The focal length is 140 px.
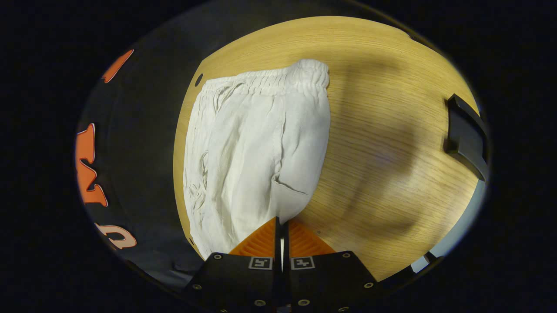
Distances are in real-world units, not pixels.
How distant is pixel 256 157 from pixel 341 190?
0.284 feet

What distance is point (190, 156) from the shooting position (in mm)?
281

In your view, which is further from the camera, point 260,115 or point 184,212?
point 184,212

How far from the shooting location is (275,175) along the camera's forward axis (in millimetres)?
126

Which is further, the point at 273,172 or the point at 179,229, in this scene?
the point at 179,229

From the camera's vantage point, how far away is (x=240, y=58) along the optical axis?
203 millimetres

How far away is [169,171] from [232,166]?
1.731ft

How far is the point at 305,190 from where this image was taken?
0.12 m

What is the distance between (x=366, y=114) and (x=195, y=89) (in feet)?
1.59

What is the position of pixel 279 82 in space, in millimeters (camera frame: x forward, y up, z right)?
(132, 97, 0)

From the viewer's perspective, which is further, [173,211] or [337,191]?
[173,211]

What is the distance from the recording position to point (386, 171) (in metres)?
0.08

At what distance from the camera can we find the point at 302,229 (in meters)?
0.11

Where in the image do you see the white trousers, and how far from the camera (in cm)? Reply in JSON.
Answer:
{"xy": [256, 148], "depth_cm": 13.7}

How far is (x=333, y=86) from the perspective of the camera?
10.6 centimetres

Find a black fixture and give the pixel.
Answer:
(465,134)

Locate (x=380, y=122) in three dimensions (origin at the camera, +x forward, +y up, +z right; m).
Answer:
(0.084, 0.033, 0.079)

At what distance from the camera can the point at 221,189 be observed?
0.17m

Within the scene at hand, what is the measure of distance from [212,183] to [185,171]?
0.704 feet
